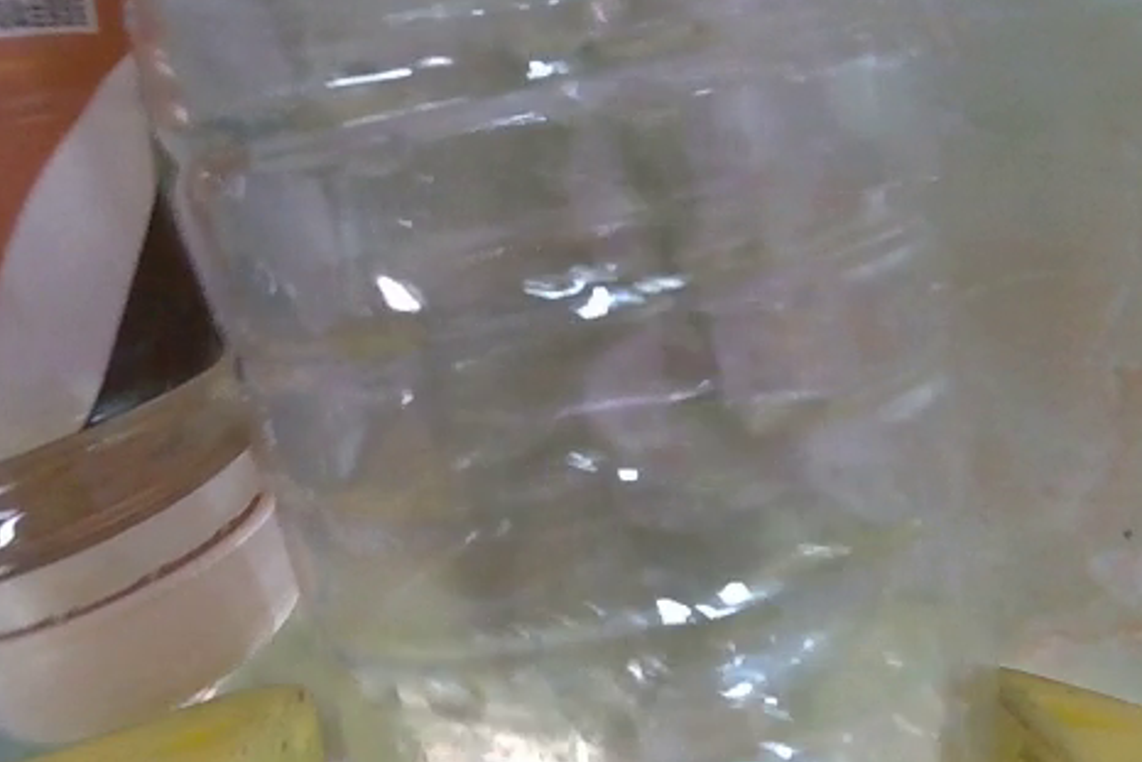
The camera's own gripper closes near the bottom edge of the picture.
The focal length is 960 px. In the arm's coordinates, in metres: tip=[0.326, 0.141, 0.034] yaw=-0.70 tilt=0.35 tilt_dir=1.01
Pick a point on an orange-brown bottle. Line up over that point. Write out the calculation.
Orange-brown bottle: pixel (23, 349)
Going straight down, the gripper lands at: (639, 648)
Offset right in the picture ≈ -0.048 m
Offset up in the picture ≈ 0.040 m
Picture right, in the arm's axes = (cos(yaw), sin(yaw)) = (cos(-0.70), sin(-0.70)) = (0.765, -0.644)
Picture up, in the arm's axes = (-sin(yaw), cos(yaw)) = (0.644, 0.765)
Move = offset right · picture right + offset up · picture up = -0.048 · (0.765, -0.644) + 0.040 · (0.644, 0.765) = (-0.011, 0.062) m
Goal = tip + move = (0.326, 0.141) + (-0.011, 0.062) = (0.315, 0.203) m
Distance to move = √((-0.011)² + 0.062²) = 0.063 m
Lined up before moving (within 0.02 m)? 0.063 ≥ 0.02, so no
